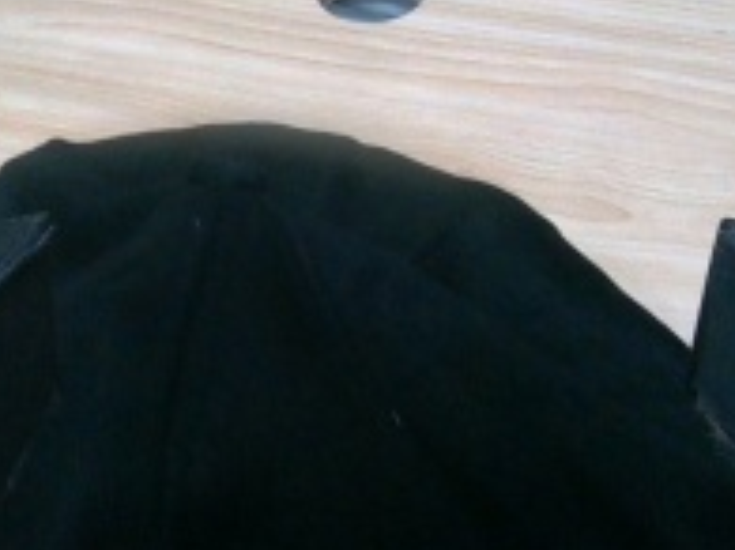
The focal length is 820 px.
I need to know which of point <612, 92> and point <586, 322> is farther from the camera. Tell me briefly. -> Out of point <612, 92> and point <586, 322>, the one further from the camera is point <612, 92>.
How far is point <653, 367> from me, looking through this camera? [cm] Tell me briefly. -> From where the picture was taken, point <653, 367> is about 24.0 cm away.
Which of these two is further from the camera: point <522, 378>, point <88, 5>? Tell me briefly. -> Between point <88, 5> and point <522, 378>, the one that lies farther from the camera is point <88, 5>.
How far away from the viewer does point <510, 1> sit? [cm] Tell me briefly. -> Measured from the camera, point <510, 1> is 36.6 cm away.
Could you estimate how far point <69, 487> is from the camera? [cm] Tell me briefly. -> The distance from the camera to point <69, 487> is 21.7 cm.
